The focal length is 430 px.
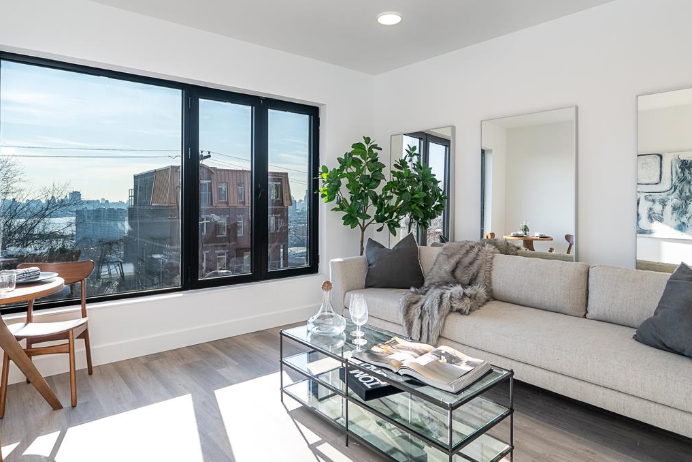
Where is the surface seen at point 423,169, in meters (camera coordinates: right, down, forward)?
(0.74, -0.61, 4.13)

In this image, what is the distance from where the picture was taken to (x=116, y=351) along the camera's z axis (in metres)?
3.25

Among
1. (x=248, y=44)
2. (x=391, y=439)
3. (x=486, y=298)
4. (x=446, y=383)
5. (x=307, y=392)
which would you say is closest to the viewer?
(x=446, y=383)

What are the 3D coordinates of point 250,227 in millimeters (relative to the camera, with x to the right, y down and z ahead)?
(-927, -46, 4100)

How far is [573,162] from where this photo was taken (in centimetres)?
324

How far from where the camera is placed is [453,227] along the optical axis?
164 inches

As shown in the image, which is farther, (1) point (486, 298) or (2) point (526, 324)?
(1) point (486, 298)

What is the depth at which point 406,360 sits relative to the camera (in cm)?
202

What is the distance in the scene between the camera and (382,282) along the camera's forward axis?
3666 millimetres

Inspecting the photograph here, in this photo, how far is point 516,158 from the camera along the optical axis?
140 inches

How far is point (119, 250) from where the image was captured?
11.0 ft

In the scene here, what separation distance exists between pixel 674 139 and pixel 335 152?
9.43ft

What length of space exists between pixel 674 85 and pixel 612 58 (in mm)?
445

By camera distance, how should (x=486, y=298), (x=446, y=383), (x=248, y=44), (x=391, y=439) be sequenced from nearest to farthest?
(x=446, y=383), (x=391, y=439), (x=486, y=298), (x=248, y=44)

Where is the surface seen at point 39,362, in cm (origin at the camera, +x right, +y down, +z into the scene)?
(-211, 89, 296)

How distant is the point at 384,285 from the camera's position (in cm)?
367

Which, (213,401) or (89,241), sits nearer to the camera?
(213,401)

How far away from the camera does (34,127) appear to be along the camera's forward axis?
116 inches

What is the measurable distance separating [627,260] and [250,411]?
2.68m

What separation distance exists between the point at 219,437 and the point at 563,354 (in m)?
1.87

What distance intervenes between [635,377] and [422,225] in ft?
7.52

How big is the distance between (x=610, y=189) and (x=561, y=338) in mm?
1285

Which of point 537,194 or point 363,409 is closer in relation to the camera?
point 363,409
